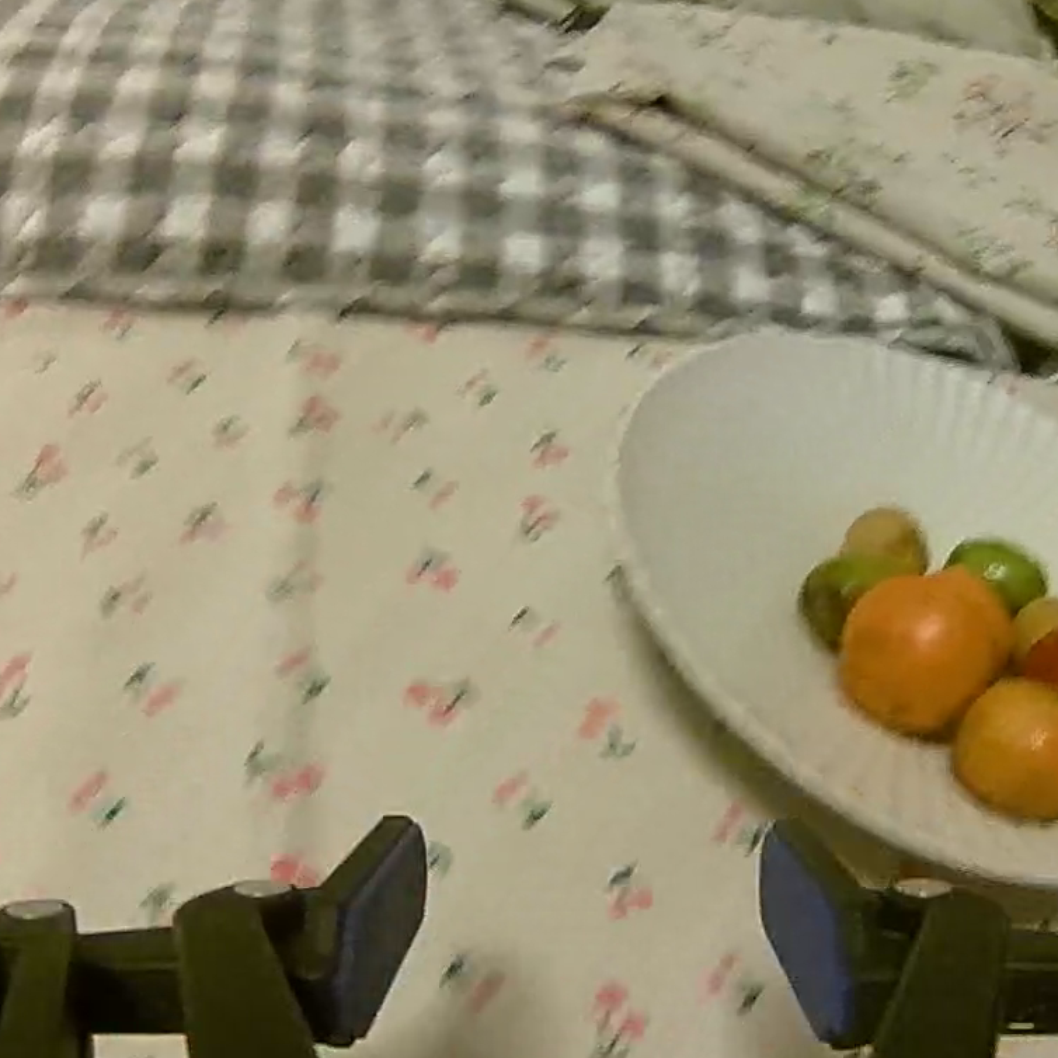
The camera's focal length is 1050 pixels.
### Going by the photo, to move the tangerine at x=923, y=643 to where the white plate at x=759, y=446 is, would you go right or left?
Left

### Is the measured width of the tangerine below 10 centimetres?
Yes

### In the image, going from the white plate at x=759, y=446 to the tangerine, is the direction up or down?
Down

